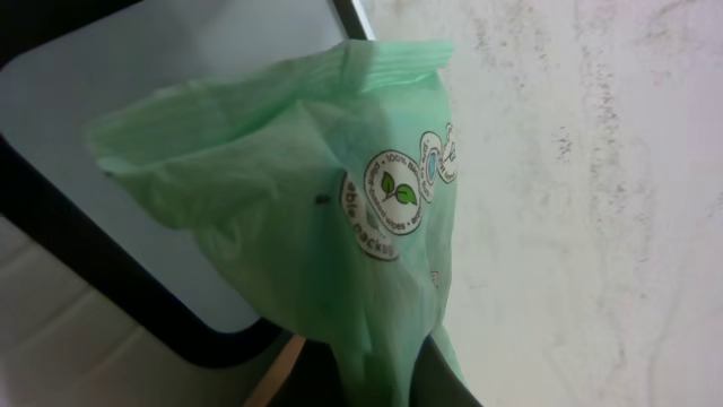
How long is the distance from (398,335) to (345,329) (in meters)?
0.010

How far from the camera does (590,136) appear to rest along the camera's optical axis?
0.130 m

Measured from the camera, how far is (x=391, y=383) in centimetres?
6.7

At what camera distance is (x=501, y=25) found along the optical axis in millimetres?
118

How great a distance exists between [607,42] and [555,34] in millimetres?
15

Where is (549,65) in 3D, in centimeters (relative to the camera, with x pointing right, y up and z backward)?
(6.3, 4.5, -12.0)

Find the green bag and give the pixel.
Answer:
[305, 215]

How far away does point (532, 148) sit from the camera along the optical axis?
138mm

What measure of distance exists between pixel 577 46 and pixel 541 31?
0.49 inches

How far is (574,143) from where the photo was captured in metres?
0.133

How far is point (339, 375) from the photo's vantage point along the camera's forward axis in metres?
0.070

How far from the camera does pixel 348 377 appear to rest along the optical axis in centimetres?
6.9

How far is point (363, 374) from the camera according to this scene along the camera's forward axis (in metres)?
0.069

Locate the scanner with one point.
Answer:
(170,68)

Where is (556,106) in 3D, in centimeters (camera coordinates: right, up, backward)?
(6.9, 3.3, -12.7)

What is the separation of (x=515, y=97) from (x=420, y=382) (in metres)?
0.106
